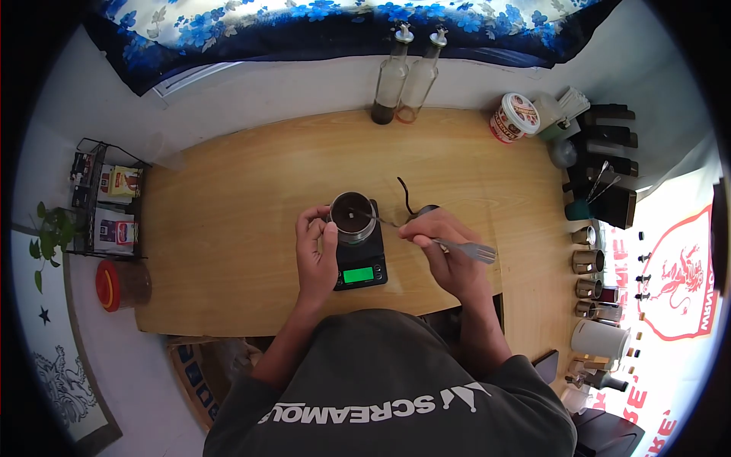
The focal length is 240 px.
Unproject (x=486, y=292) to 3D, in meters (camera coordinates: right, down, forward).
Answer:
(0.148, 0.071, 0.270)

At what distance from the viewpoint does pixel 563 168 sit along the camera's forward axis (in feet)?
2.00

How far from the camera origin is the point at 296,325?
33.9 centimetres

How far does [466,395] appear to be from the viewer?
187mm

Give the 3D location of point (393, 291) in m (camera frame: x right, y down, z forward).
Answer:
(0.050, 0.123, 0.520)

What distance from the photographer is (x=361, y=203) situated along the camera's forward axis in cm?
35.3

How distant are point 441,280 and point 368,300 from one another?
27.6 cm

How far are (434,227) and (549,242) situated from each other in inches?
24.18

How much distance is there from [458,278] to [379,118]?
471 millimetres

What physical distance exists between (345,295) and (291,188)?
0.930 feet

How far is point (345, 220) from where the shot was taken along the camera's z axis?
0.37 metres

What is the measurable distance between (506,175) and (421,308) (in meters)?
0.46

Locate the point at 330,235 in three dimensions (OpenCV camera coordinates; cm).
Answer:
(-5.7, -0.2, 33.0)

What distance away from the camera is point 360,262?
0.52m

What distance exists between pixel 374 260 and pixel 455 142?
0.40 m

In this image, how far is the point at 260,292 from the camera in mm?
502

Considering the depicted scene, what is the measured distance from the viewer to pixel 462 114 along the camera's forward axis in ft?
1.95

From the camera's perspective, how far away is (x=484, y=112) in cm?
59.8
